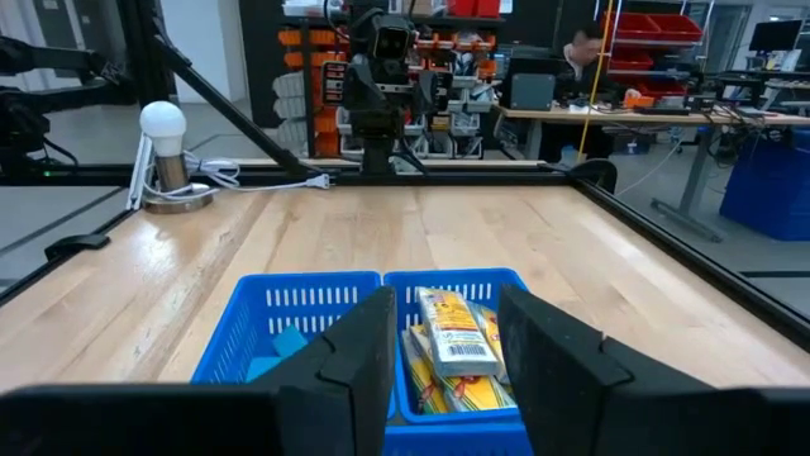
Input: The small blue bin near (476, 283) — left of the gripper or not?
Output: Nope.
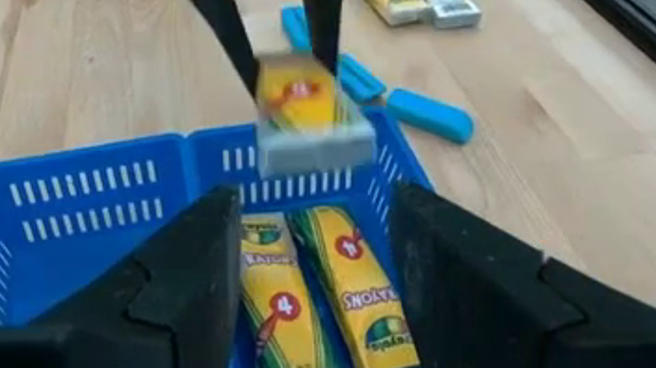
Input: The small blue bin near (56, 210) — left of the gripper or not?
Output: Yep.
